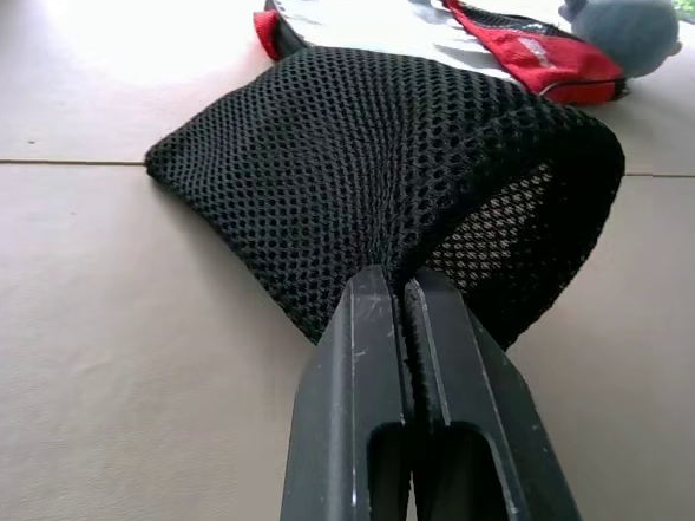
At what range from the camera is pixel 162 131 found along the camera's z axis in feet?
0.638

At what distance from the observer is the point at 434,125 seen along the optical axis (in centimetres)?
10.5

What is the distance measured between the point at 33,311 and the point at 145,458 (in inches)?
2.18

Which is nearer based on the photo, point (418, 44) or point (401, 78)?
point (401, 78)

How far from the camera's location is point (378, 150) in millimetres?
130

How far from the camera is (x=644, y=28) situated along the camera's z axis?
1.086 ft

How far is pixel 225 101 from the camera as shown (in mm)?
176

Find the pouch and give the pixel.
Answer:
[386,169]

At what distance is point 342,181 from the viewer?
138mm

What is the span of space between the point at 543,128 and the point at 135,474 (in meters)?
0.124

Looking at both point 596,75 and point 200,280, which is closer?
point 200,280

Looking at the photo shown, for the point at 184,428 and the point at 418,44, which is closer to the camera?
the point at 184,428

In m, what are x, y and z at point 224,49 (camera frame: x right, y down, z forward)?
(-0.066, -0.113, 0.248)

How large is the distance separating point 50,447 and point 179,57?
0.189m

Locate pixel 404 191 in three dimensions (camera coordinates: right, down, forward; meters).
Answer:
(0.012, -0.015, 0.099)

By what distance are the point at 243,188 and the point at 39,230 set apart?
0.222 feet

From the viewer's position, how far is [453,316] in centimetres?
7.2

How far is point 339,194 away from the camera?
136 millimetres
